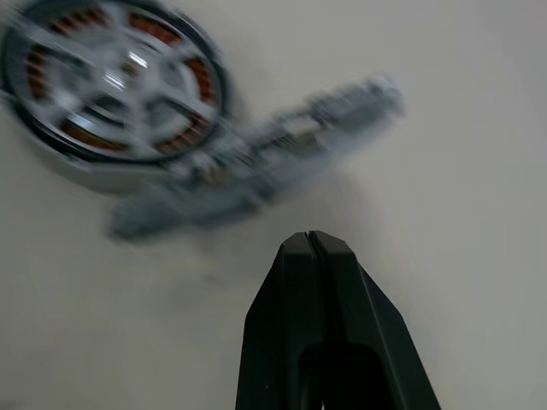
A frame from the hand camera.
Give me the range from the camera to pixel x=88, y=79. Roughly 0.141m.
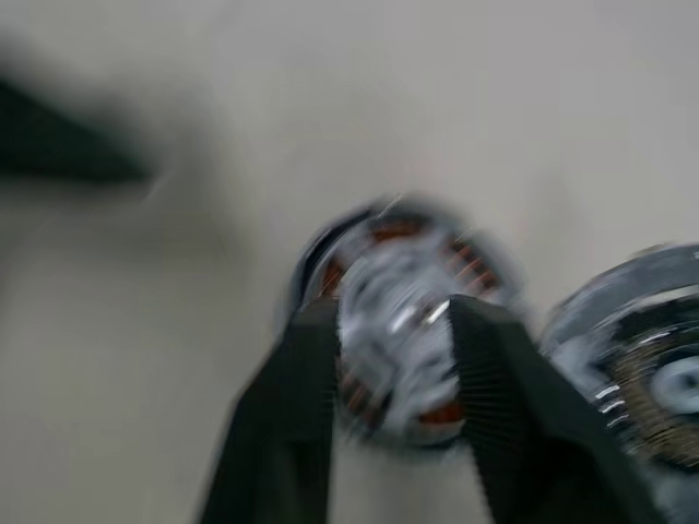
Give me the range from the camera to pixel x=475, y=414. Roughly 0.081m.
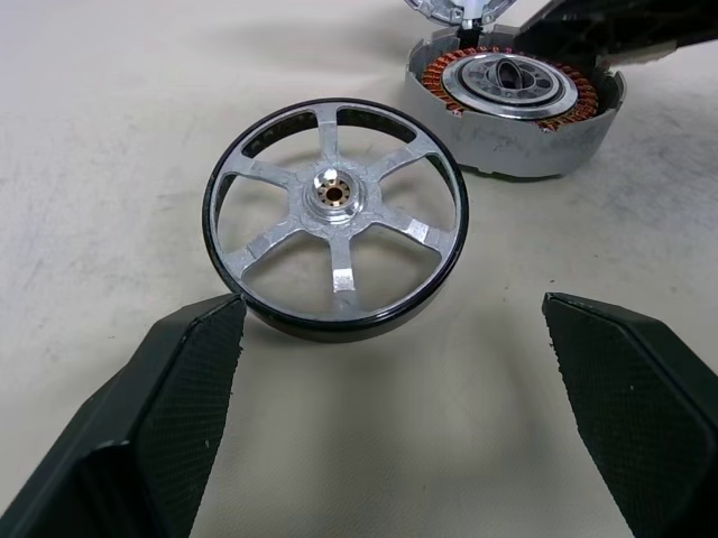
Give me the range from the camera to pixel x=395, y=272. Roughly 0.144m.
